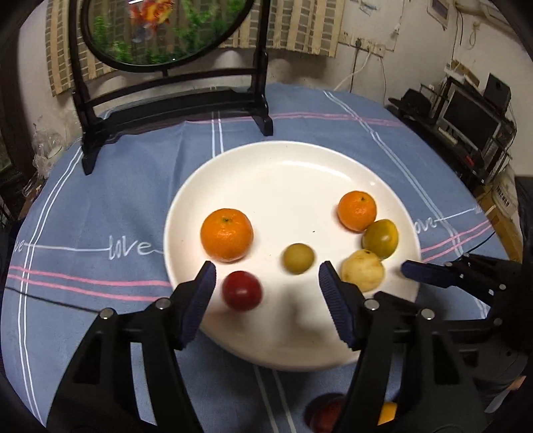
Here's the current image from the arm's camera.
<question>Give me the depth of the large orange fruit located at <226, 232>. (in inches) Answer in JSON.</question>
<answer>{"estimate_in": 6.2}</answer>
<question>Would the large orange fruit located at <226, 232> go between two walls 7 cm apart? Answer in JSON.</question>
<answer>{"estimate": true}</answer>
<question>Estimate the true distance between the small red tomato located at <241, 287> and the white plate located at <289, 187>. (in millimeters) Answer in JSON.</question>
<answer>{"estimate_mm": 142}</answer>
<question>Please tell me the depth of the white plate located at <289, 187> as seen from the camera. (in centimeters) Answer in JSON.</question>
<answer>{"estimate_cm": 24.3}</answer>
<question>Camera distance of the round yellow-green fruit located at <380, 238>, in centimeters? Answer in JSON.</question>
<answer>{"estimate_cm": 17.1}</answer>
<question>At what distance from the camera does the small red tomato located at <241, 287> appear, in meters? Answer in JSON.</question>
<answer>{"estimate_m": 0.137}</answer>
